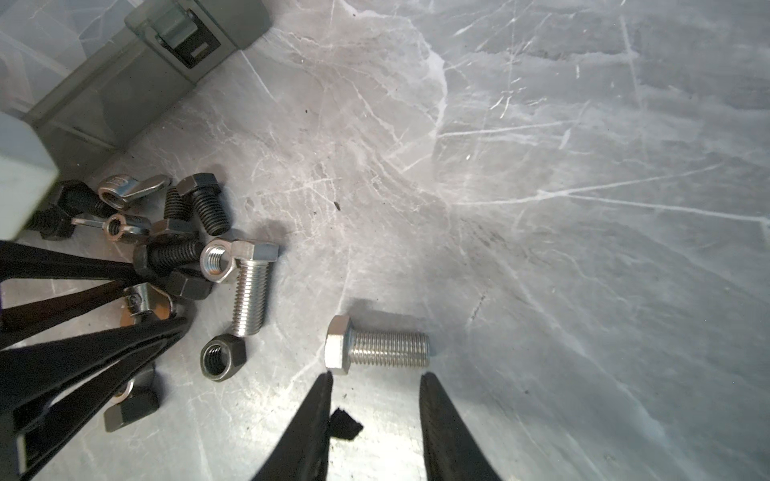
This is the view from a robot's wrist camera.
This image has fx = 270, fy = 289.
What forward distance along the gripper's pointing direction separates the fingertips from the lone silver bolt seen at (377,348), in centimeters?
Around 2.9 centimeters.
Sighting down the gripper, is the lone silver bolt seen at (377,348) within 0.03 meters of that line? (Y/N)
Y.
